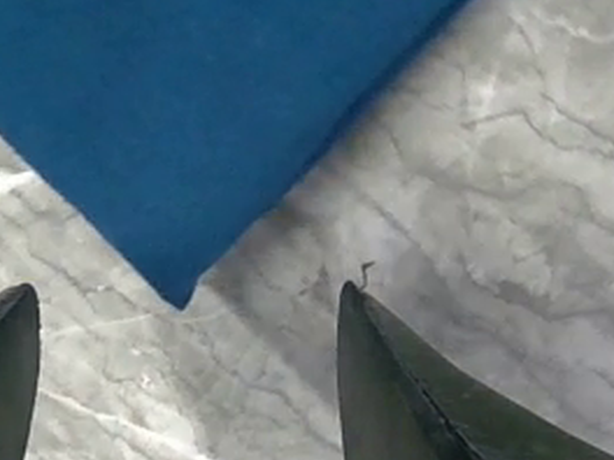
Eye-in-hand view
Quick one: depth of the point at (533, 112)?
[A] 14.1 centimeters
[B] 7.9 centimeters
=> [A]
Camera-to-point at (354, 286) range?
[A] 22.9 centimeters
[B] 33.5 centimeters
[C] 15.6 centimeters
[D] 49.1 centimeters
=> [C]
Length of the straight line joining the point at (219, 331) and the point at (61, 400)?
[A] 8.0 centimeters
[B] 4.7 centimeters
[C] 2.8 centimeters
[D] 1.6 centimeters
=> [B]
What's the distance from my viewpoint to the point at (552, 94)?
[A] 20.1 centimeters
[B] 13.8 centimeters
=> [B]
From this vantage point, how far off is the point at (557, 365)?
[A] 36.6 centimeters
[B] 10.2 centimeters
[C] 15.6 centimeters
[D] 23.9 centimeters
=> [C]
